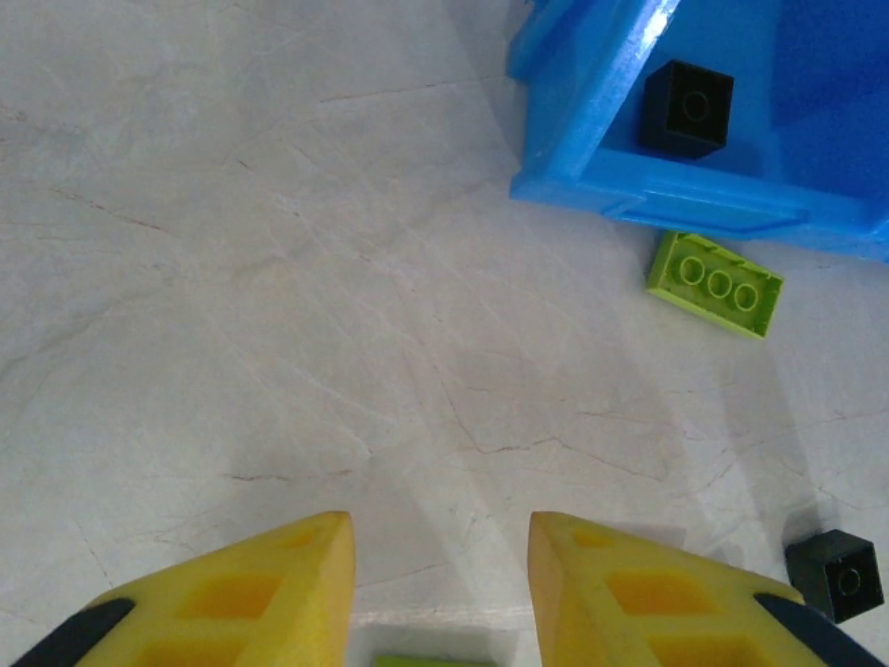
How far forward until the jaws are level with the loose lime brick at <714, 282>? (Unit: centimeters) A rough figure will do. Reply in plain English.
Roughly 17 cm.
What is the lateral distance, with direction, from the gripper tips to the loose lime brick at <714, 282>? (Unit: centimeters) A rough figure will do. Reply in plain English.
Best guess: 13 cm right.
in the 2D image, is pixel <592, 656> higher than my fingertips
No.
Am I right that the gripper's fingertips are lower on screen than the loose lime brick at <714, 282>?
Yes.
